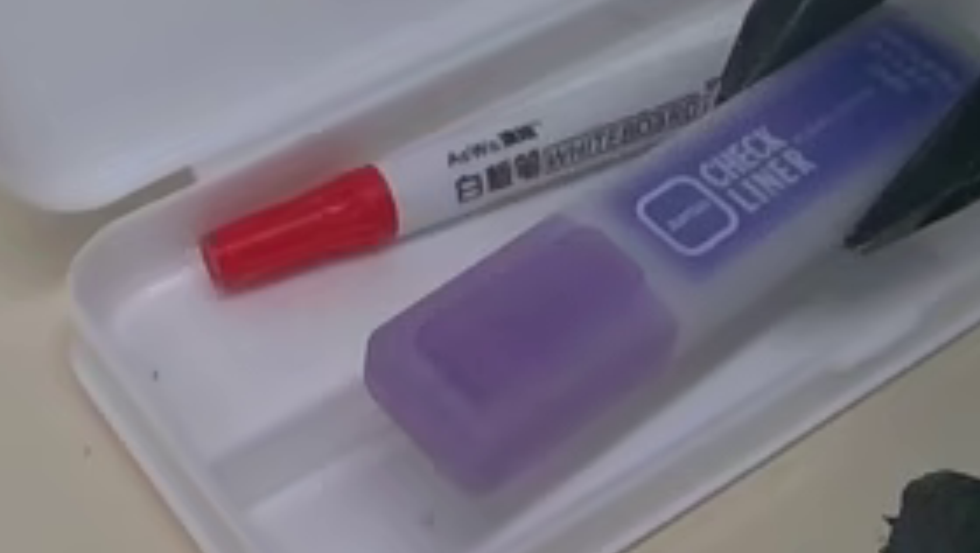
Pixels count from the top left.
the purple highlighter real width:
1.1 in
